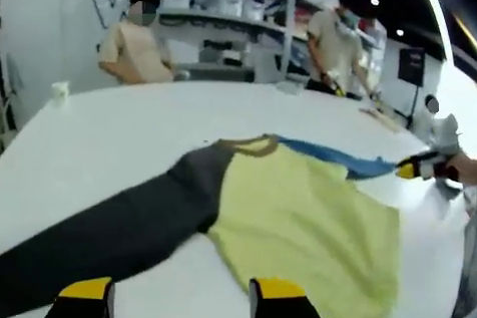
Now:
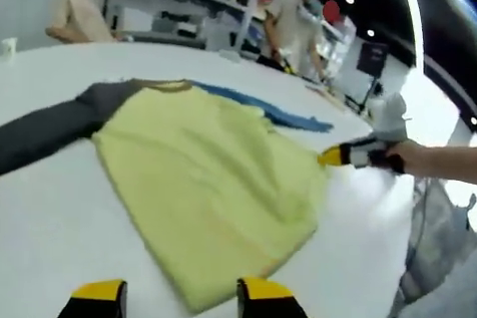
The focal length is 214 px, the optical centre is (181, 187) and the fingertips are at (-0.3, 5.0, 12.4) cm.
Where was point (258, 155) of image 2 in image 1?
[352, 230]
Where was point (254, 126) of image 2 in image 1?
[342, 192]
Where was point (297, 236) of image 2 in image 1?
[385, 309]
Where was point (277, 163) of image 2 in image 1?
[367, 234]
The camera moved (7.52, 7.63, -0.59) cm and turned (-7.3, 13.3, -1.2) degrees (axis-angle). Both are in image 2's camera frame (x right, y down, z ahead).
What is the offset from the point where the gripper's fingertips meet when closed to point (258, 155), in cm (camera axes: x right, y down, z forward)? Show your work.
Same point in image 1: (352, 230)
Lens distortion: too large to triangulate
Estimated depth ≈ 29.0 cm
Right of the camera ≈ 10.9 cm
Down from the camera ≈ -4.6 cm
From the fingertips = (right, down, depth) - fingertips = (10.9, -4.6, 29.0) - (-0.3, 5.0, 12.4) = (11.2, -9.6, 16.6) cm
Would closing now pinch that exact spot? no
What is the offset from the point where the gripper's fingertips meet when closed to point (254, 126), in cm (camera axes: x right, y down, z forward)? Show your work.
Same point in image 1: (342, 192)
Lens distortion: too large to triangulate
Estimated depth ≈ 31.6 cm
Right of the camera ≈ 11.5 cm
Down from the camera ≈ -9.7 cm
From the fingertips = (right, down, depth) - fingertips = (11.5, -9.7, 31.6) - (-0.3, 5.0, 12.4) = (11.8, -14.7, 19.2) cm
Would closing now pinch that exact spot? no
